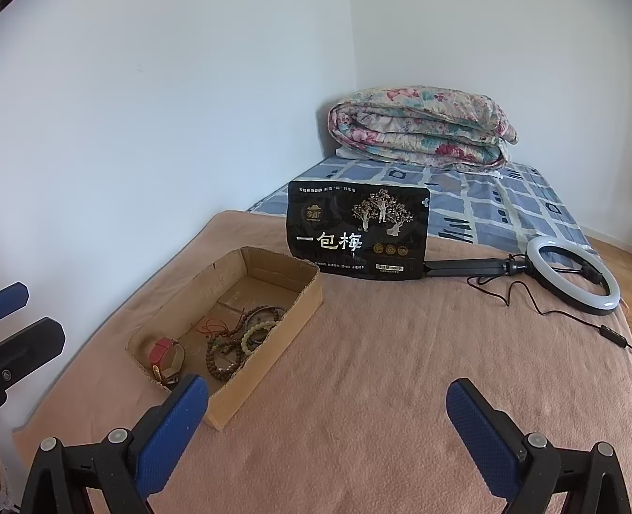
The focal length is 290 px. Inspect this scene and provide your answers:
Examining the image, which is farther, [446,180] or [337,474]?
[446,180]

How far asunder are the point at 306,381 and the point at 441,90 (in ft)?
3.591

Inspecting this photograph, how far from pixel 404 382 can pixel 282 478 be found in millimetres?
178

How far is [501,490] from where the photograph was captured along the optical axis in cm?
4.9

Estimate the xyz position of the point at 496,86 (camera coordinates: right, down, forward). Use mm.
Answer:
(898, -913, 1064)

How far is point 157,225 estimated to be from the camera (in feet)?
1.825

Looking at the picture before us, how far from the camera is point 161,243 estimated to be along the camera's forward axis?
57.6 centimetres

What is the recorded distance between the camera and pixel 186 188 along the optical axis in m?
0.612

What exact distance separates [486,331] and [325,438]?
10.64 inches

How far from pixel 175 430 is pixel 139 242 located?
21.89 inches

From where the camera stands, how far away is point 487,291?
42.1 centimetres

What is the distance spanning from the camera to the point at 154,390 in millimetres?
318

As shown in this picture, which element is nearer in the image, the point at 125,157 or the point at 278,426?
the point at 278,426

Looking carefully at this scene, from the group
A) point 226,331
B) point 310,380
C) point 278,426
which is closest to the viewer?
point 278,426

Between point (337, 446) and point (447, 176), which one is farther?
point (447, 176)

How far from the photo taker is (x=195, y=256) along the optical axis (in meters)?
0.591

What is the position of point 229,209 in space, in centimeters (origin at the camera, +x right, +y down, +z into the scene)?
(-23.7, -13.4, 76.0)

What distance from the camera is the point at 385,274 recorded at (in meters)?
0.471

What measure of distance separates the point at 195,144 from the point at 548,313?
0.802 metres

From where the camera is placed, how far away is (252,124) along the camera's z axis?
0.770 metres

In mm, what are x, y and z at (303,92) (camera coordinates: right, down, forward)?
(-51, -628, 966)

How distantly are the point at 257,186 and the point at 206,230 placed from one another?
253mm

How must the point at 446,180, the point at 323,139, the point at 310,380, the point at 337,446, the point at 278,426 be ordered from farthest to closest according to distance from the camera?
the point at 323,139
the point at 446,180
the point at 310,380
the point at 278,426
the point at 337,446
